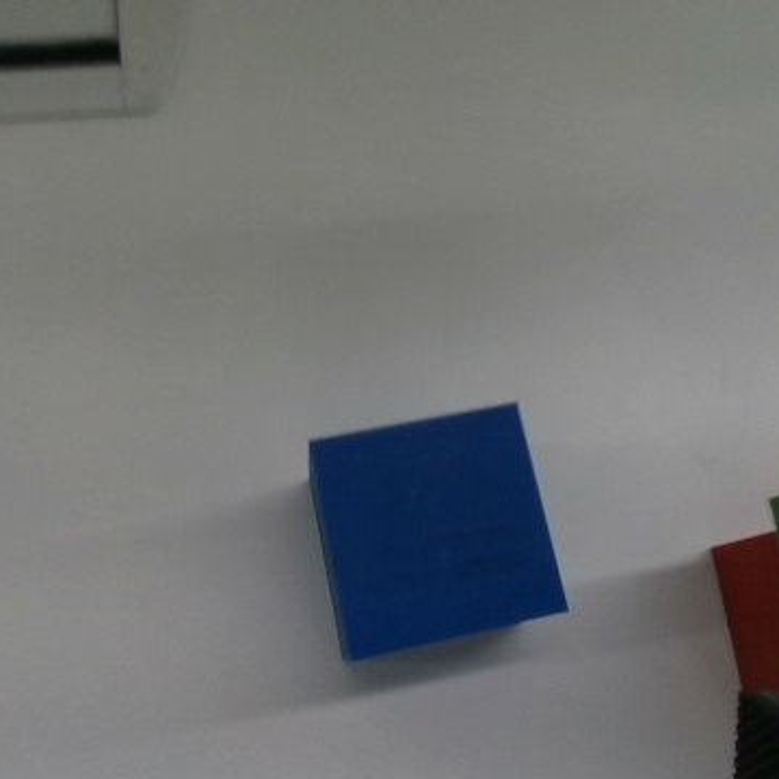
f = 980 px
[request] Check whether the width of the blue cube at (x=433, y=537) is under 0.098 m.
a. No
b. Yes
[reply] b
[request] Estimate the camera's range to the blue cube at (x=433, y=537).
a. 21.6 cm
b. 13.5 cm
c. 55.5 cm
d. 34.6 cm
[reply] a
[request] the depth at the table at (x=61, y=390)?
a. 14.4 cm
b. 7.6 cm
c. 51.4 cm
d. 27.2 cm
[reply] d
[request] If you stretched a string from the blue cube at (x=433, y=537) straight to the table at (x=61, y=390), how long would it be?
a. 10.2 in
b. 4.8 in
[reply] b
